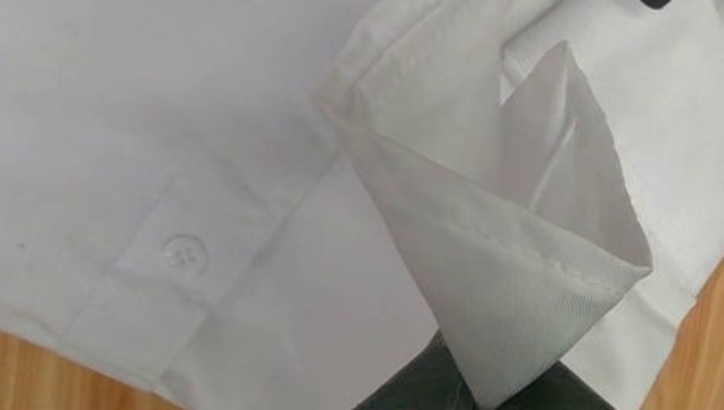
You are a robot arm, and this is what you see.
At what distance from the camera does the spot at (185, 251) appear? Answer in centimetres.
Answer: Around 22.7 cm.
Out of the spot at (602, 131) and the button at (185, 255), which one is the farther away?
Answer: The button at (185, 255) is the farther one.
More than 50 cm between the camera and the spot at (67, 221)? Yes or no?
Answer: no
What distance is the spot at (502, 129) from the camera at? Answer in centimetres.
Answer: I'd say 20.3 cm.
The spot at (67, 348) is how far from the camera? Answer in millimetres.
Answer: Looks like 233 mm.
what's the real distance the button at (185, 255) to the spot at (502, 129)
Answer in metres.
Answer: Approximately 0.106 m.
